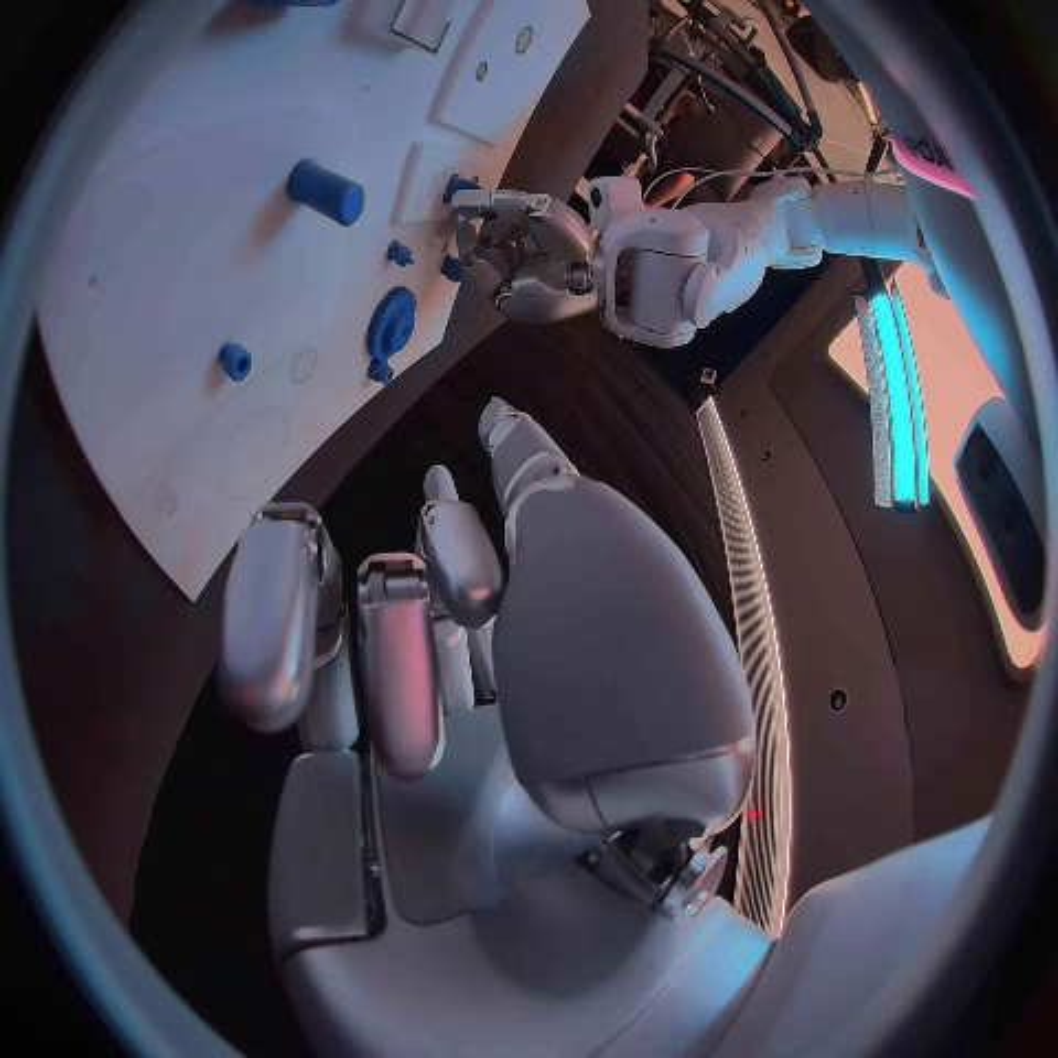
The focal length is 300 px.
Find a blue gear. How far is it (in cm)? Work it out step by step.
Location: (391, 331)
Edges: (374, 359), (409, 290)
Apparent span = sqrt((409 - 374)**2 + (359 - 290)**2) = 77 px
Physical span ~ 6.0 cm
Depth = focal length * physical span / apparent span = 300 * 6.0 / 77 = 23.4 cm
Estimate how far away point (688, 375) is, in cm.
254.9
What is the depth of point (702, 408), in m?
2.608
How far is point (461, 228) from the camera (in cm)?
21.2
